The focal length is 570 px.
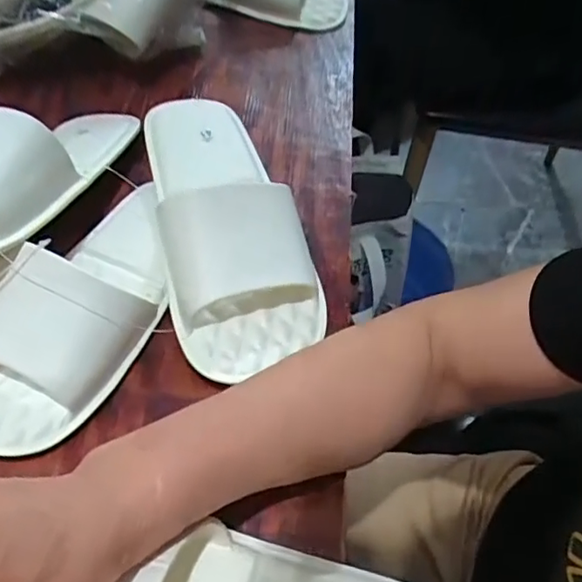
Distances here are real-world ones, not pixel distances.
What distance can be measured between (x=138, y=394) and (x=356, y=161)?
26.35 inches

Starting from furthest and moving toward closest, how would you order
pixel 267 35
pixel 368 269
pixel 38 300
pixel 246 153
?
pixel 368 269 > pixel 267 35 > pixel 246 153 > pixel 38 300

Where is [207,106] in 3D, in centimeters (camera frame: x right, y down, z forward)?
(-6.7, -14.9, 46.5)

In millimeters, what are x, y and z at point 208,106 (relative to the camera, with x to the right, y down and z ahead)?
(-67, -149, 465)

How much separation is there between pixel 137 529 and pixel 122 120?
360 millimetres

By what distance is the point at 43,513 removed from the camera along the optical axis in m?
0.216

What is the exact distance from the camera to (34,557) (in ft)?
0.677

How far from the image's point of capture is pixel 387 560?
46.0 centimetres

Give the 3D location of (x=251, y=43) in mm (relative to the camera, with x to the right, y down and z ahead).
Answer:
(-41, -257, 596)

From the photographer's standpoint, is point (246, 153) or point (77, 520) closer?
point (77, 520)

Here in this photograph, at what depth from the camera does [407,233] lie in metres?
0.888

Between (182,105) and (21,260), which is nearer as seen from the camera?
(21,260)

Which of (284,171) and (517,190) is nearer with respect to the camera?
(284,171)

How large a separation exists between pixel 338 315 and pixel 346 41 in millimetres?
350

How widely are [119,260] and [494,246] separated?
112.9 cm

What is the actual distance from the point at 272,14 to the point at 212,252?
35.6 centimetres

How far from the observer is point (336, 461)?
310 mm

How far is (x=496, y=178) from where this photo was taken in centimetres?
146.6

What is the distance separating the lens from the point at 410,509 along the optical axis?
0.475 metres

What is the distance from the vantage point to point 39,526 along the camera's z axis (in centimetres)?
21.2

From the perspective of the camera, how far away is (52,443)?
33.4 centimetres

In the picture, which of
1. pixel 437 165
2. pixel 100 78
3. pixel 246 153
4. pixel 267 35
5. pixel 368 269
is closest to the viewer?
pixel 246 153

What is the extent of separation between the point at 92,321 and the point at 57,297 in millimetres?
25
